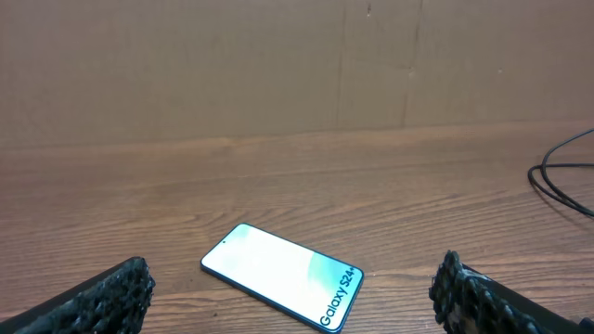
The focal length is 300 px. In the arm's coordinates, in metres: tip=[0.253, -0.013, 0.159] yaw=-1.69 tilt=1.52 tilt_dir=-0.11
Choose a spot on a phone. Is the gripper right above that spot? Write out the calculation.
Phone: pixel (282, 276)
Going straight down, the gripper lands: below the image
Offset right in the image ≈ -0.015 m
Offset up in the image ≈ 0.139 m
Image right, in the arm's axes = (cos(yaw), sin(yaw)) = (cos(-1.69), sin(-1.69)) = (-0.119, -0.993)
Image up, in the arm's axes = (-sin(yaw), cos(yaw)) = (0.993, -0.119)
Move = offset right × image right + offset up × image up = -0.015 × (-0.119, -0.993) + 0.139 × (0.993, -0.119) = (0.140, -0.002) m
Goal = tip + move = (0.253, -0.013) + (0.140, -0.002) = (0.393, -0.015) m
Distance to move = √(0.140² + (-0.002)²) = 0.140 m
Lined up (within 0.02 m)? 0.140 ≥ 0.02, so no
